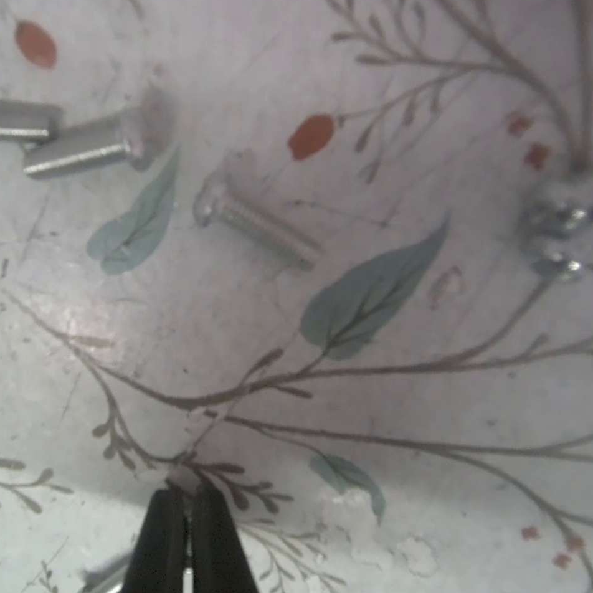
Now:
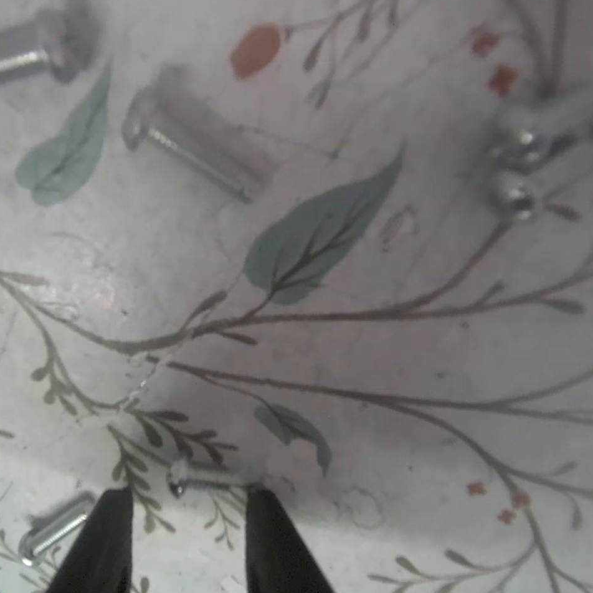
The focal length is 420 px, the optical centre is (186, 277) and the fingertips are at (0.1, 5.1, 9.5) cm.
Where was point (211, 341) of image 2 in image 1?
[268, 395]
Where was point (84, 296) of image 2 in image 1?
[146, 356]
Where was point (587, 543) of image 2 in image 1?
out of view
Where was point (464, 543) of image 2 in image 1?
[521, 589]
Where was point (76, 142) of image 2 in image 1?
[145, 218]
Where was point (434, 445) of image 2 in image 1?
[487, 490]
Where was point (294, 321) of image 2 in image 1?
[348, 375]
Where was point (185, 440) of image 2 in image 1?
[241, 492]
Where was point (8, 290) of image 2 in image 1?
[74, 352]
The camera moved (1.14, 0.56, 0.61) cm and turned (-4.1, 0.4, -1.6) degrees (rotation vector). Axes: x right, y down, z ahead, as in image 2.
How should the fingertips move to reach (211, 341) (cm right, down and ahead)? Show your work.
Same point in image 1: (268, 395)
Lens distortion: small
Corrected for the turn = (268, 395) rotated by (4.1, -0.4, 1.6) degrees = (261, 365)
Shift in x = 261 - 211 = 50 px
Pixels from centre = 261 - 186 = 75 px
Depth = (focal length × move right - pixels from centre × move ahead) / shift = (420 × 1.14 - 75 × 0.61) / 50 = (478.8 - 45.75) / 50 = 433.05 / 50 = 8.7 cm
Right of the camera = (x - centre x) × depth / focal length = (211 - 186) × 8.7 / 420 = 0.5 cm
Down from the camera = (y - centre y) × depth / focal length = (341 - 277) × 8.7 / 420 = 1.3 cm
From the fingertips = (right, down, depth) - fingertips = (0.5, 1.3, 8.7) - (0.1, 5.1, 9.5) = (0.4, -3.8, -0.8) cm
If I closed now, would that point be between the fingertips? no
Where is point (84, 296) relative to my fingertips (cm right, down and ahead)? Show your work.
Same point in image 1: (146, 356)
Lens distortion: small
Corrected for the turn = (146, 356) rotated by (4.1, -0.4, 1.6) degrees = (142, 324)
Shift in x = 142 - 84 = 58 px
Pixels from centre = 142 - 186 = -44 px
Depth = (focal length × move right - pixels from centre × move ahead) / shift = (420 × 1.14 - (-44) × 0.61) / 58 = (478.8 - (-26.84)) / 58 = 505.64 / 58 = 8.7 cm
Right of the camera = (x - centre x) × depth / focal length = (84 - 186) × 8.7 / 420 = -2.1 cm
Down from the camera = (y - centre y) × depth / focal length = (296 - 277) × 8.7 / 420 = 0.4 cm
From the fingertips = (right, down, depth) - fingertips = (-2.1, 0.4, 8.7) - (0.1, 5.1, 9.5) = (-2.2, -4.7, -0.8) cm
If I closed now, would that point be between the fingertips? no
